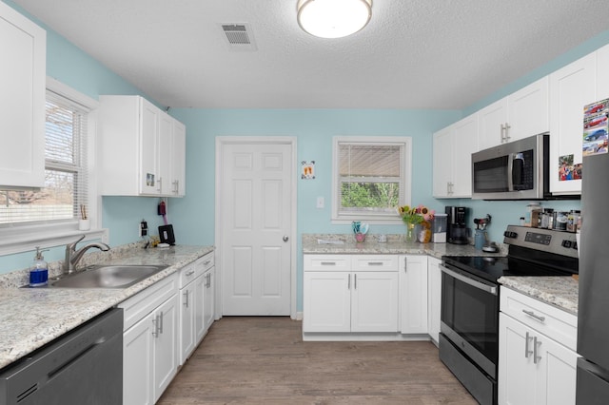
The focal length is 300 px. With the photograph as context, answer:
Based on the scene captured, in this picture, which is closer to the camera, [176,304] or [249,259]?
[176,304]

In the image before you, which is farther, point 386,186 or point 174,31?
point 386,186

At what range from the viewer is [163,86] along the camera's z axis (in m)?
2.84

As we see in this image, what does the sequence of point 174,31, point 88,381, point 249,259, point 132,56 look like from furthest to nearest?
point 249,259 > point 132,56 > point 174,31 > point 88,381

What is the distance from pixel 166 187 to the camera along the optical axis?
9.18 feet

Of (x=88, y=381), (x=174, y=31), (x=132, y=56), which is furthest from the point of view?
(x=132, y=56)

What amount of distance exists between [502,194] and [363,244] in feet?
4.53

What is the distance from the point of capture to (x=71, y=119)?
7.11 feet

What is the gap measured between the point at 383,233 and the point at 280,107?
6.15 ft

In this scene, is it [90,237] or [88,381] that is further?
[90,237]

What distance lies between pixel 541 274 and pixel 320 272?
1.68 metres

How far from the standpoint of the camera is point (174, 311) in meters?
2.21

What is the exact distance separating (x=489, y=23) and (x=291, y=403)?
2.72 metres

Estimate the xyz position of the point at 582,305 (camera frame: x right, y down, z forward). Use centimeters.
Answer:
(108, 40, 117)

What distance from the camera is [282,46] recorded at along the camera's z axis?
2084mm

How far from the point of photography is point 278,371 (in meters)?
2.40

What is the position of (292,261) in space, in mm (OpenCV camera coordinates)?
(-139, 693, 3502)

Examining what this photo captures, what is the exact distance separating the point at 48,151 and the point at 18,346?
4.94 ft

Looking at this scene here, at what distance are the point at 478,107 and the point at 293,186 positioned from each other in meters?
2.15

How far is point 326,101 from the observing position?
3.21m

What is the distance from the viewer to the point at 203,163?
3473 mm

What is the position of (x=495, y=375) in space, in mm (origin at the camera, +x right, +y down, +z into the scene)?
(1176, 1065, 1852)

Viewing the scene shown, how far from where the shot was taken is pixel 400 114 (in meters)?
3.49
